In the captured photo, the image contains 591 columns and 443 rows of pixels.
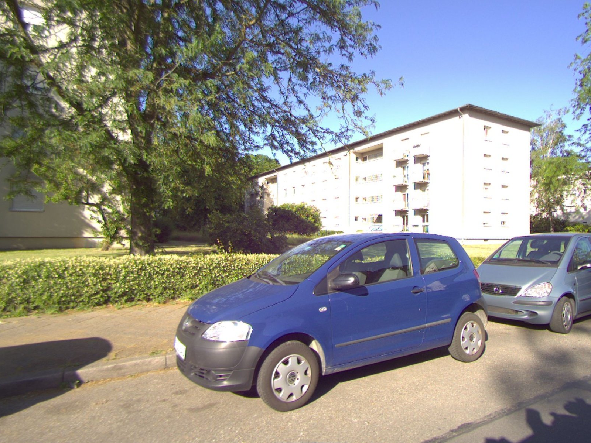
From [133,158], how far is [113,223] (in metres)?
10.7

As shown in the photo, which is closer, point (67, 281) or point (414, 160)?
point (67, 281)

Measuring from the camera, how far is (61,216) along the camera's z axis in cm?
1898

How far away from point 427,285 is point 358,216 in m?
47.6

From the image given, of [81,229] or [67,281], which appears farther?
[81,229]

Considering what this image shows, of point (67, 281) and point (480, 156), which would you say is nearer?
point (67, 281)

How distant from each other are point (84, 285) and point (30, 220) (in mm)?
14887

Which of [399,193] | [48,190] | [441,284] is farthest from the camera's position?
[399,193]

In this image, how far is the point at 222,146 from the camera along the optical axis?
13728 millimetres

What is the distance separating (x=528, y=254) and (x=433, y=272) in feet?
14.9

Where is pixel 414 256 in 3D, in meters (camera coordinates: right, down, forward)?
(1.36, 0.39, 4.08)

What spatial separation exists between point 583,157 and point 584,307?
3868 cm

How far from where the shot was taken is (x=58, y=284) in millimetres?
6461

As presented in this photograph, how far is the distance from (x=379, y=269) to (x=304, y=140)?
712 cm

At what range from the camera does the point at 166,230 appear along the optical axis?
2770 cm

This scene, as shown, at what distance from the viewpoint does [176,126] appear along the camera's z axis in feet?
21.9

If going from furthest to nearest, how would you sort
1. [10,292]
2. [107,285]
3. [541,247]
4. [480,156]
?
[480,156]
[541,247]
[107,285]
[10,292]

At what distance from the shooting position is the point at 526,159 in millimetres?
38990

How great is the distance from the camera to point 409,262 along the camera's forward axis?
4052mm

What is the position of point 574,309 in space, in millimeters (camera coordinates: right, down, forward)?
(4657, 1413, 5819)

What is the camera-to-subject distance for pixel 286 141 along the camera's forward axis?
521 inches

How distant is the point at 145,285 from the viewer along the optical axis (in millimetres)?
7150

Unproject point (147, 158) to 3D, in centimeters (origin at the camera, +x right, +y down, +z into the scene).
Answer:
(-343, -141, 868)
